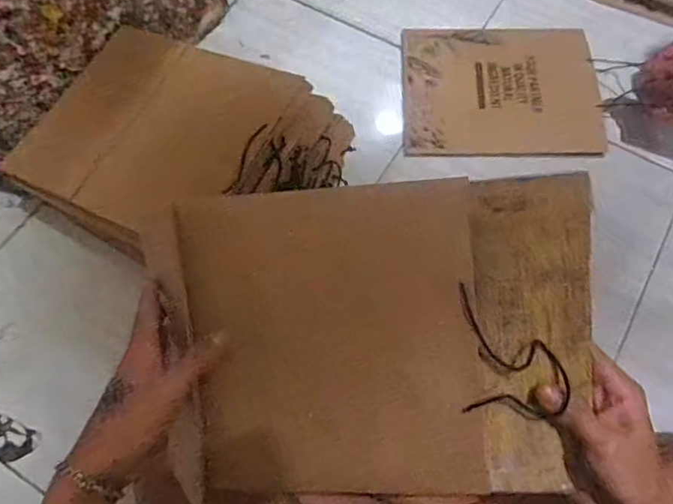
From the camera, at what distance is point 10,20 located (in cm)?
65.9

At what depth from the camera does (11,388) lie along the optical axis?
750 mm

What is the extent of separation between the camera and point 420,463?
43.3cm

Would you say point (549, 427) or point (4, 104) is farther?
point (4, 104)

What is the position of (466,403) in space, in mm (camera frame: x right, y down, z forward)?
(101, 116, 413)

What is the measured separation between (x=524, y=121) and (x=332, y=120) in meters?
0.337

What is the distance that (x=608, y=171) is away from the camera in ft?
2.617

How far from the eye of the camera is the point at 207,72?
72.1 centimetres

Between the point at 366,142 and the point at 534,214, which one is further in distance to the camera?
the point at 366,142

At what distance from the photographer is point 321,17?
0.984 meters

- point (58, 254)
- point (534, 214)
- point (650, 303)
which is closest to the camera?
point (534, 214)

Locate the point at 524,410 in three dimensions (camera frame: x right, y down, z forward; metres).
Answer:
(0.141, 0.117, 0.398)

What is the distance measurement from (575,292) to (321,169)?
375 mm

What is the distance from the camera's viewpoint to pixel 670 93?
72.2 cm

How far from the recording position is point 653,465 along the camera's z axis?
37.4cm

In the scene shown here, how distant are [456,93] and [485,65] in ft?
0.242

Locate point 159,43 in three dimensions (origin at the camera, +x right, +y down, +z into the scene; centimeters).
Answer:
(-22.5, -27.1, 73.4)

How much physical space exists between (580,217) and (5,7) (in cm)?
65.2

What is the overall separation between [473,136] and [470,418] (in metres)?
0.525

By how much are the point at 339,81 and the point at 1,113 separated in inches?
19.30

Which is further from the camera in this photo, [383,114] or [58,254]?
[383,114]

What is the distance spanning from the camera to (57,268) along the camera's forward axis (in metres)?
0.812

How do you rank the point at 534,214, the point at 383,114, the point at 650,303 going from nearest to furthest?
the point at 534,214 → the point at 650,303 → the point at 383,114
